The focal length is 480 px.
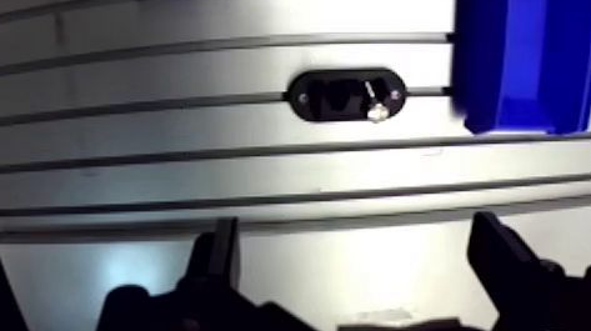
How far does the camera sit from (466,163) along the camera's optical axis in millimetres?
458

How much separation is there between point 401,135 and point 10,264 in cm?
43.1

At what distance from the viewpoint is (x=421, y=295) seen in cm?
50.6

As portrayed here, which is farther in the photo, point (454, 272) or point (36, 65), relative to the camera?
point (454, 272)

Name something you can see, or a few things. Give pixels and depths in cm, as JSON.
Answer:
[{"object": "slotted table", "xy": [145, 163], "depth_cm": 43.4}, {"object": "black cradle", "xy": [320, 96], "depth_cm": 40.1}]

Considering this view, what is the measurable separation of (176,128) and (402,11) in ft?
0.74

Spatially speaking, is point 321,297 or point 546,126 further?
point 321,297

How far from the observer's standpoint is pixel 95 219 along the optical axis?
452 millimetres

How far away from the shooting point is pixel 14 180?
42.8 centimetres

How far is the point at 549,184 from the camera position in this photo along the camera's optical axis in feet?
1.57

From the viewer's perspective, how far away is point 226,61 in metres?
0.40

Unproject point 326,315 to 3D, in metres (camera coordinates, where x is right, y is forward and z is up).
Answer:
(0.035, 0.508, -0.164)

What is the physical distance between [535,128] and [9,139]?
505 millimetres

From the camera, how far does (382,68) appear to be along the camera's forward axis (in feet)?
1.35

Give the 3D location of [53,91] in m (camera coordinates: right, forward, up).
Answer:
(-0.222, 0.398, 0.069)

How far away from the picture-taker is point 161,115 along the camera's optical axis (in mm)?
417

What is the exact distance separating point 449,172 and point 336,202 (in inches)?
4.59

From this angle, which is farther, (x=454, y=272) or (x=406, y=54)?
(x=454, y=272)
